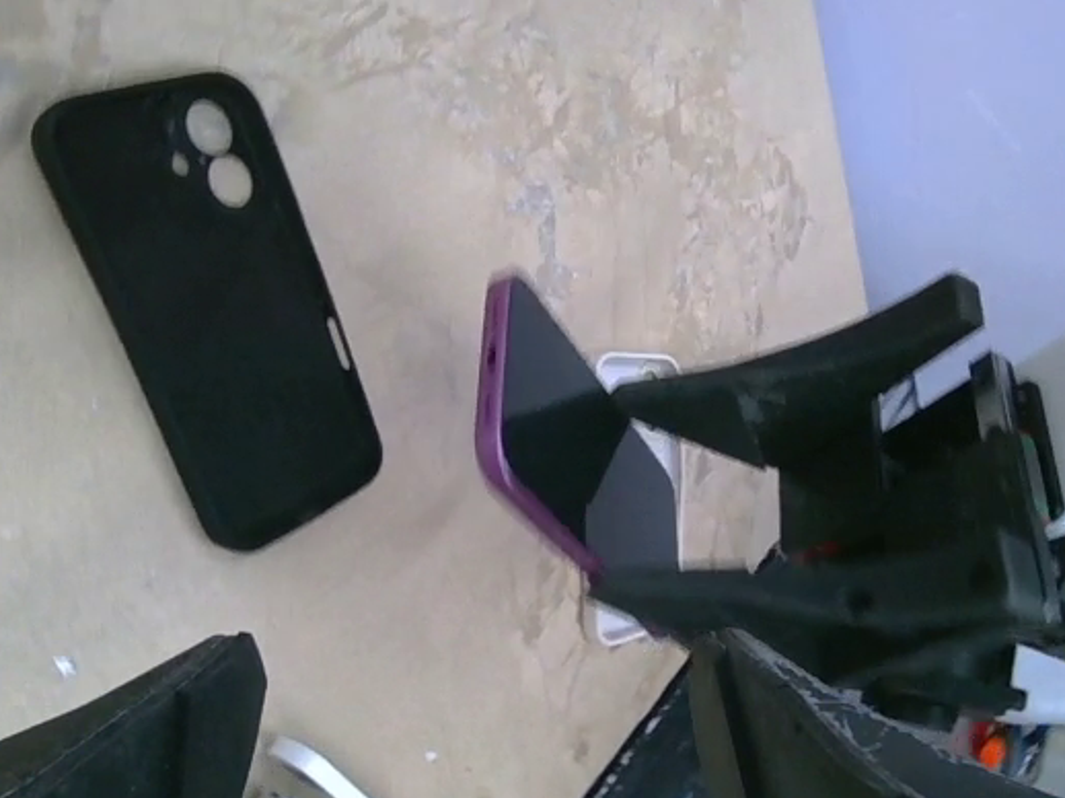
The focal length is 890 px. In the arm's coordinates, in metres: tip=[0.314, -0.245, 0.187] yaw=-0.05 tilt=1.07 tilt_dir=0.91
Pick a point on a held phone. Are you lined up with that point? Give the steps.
Held phone: pixel (576, 441)
Spot straight below the gripper: (75, 567)
Offset right in the picture ≈ 0.105 m
Offset up in the picture ≈ 0.039 m
Picture right, in the arm's axes = (cos(yaw), sin(yaw)) = (cos(-0.05), sin(-0.05)) = (0.999, -0.050)
Picture up, in the arm's axes = (-sin(yaw), cos(yaw)) = (0.050, 0.999)
Move = offset right · picture right + offset up · picture up = 0.105 · (0.999, -0.050) + 0.039 · (0.050, 0.999) = (0.107, 0.034) m
New position = tip + move = (0.314, -0.245) + (0.107, 0.034) = (0.421, -0.211) m
Length of the move = √(0.107² + 0.034²) = 0.112 m
Lined up (within 0.02 m)? 0.112 ≥ 0.02, so no
